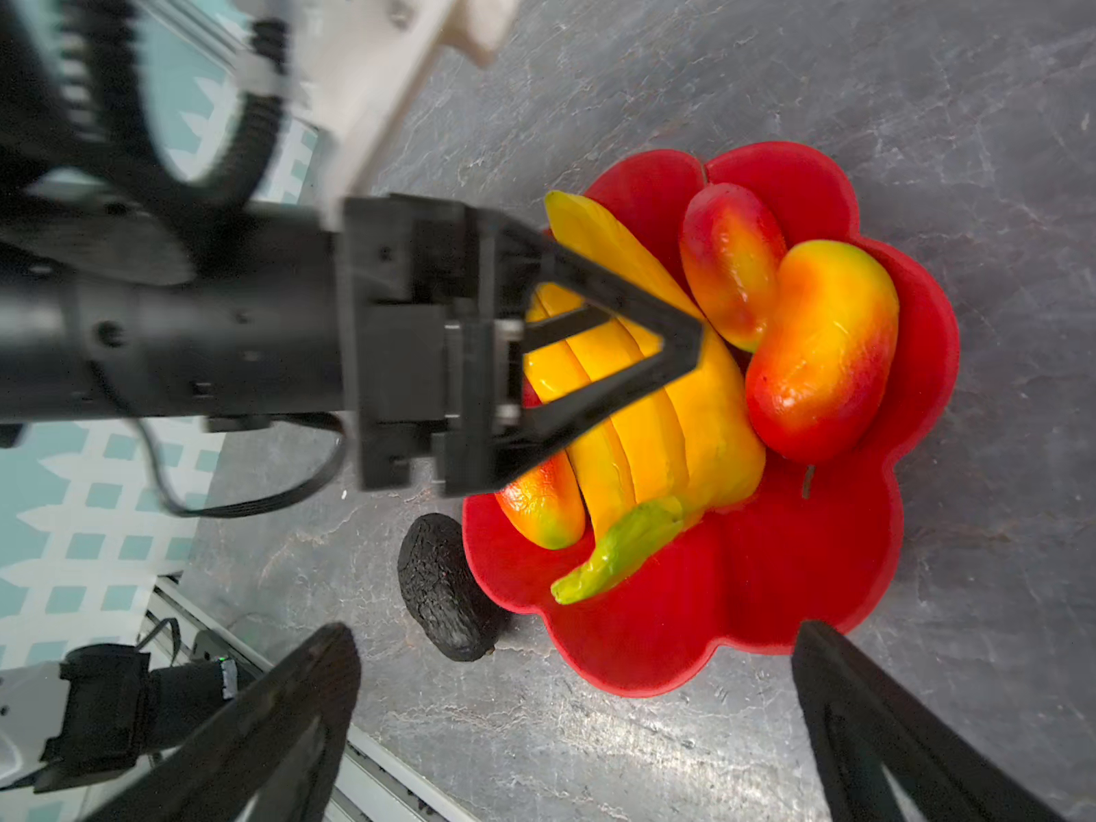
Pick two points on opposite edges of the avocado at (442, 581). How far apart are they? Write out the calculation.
True size: about 8.9 cm
Opposite edges: (410, 525), (484, 655)
Size in the image = sqrt((484 - 410)^2 + (655 - 525)^2) = 150 px
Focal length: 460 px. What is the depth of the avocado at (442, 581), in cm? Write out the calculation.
Depth = focal length * true size / size in the image = 460 * 8.9 / 150 = 27.3 cm
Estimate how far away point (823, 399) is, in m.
0.171
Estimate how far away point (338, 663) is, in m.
0.088
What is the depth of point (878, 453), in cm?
16.9
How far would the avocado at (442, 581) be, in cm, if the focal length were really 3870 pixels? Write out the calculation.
Depth = focal length * true size / size in the image = 3870 * 8.9 / 150 = 229.6 cm
